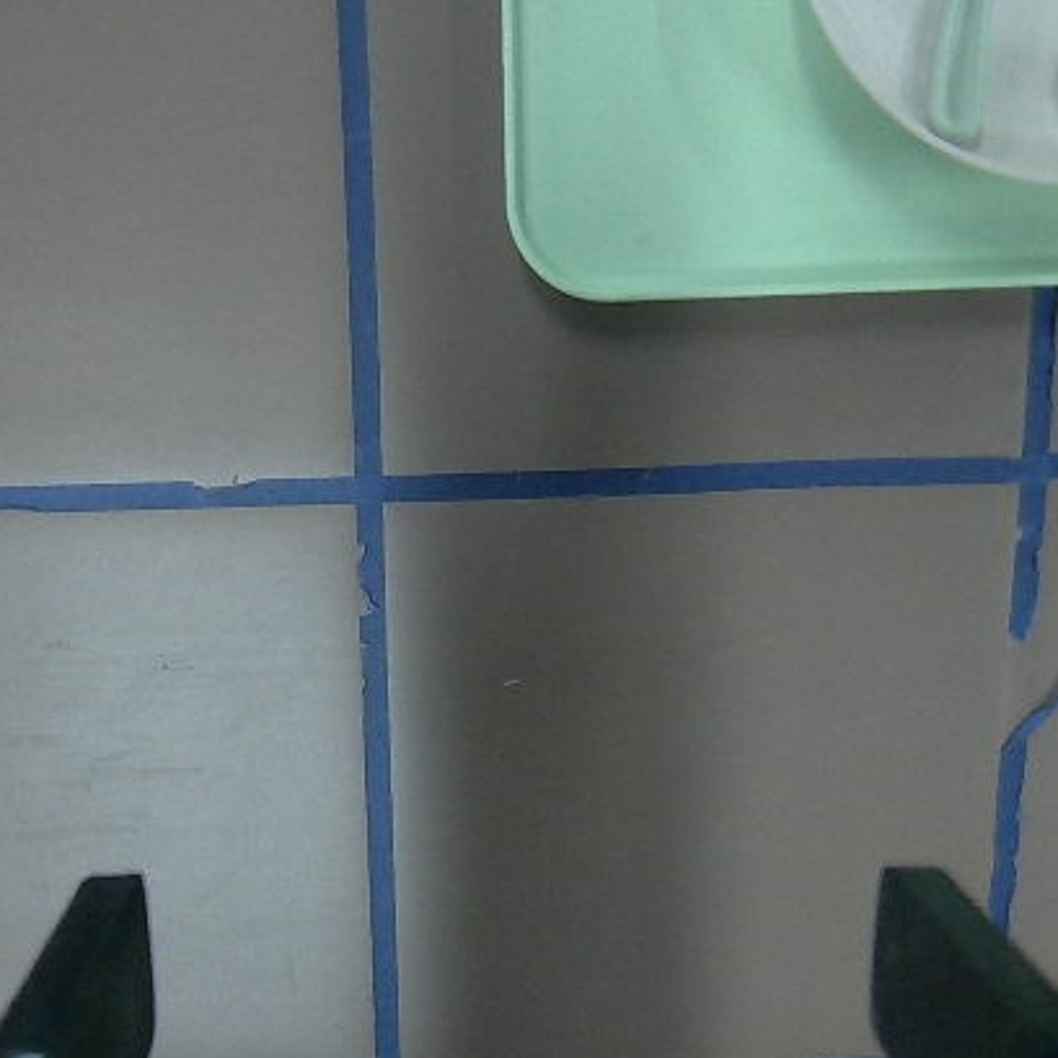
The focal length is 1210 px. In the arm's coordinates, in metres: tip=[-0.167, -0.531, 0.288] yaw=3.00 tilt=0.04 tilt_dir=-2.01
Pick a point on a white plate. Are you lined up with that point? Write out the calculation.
White plate: pixel (1036, 135)
Going straight down, the gripper lands at: (462, 580)
Error right in the picture: about 0.199 m
Error up in the picture: about 0.153 m
Picture right, in the arm's axes = (cos(yaw), sin(yaw)) = (cos(3.00), sin(3.00)) = (-0.990, 0.141)
Picture up, in the arm's axes = (-sin(yaw), cos(yaw)) = (-0.141, -0.990)
Move = error right * picture right + error up * picture up = 0.199 * (-0.990, 0.141) + 0.153 * (-0.141, -0.990) = (-0.219, -0.123) m
Goal = tip + move = (-0.167, -0.531) + (-0.219, -0.123) = (-0.386, -0.654) m
Distance to move = sqrt((-0.219)^2 + (-0.123)^2) = 0.251 m
Lined up (within 0.02 m)? 0.251 >= 0.02, so no
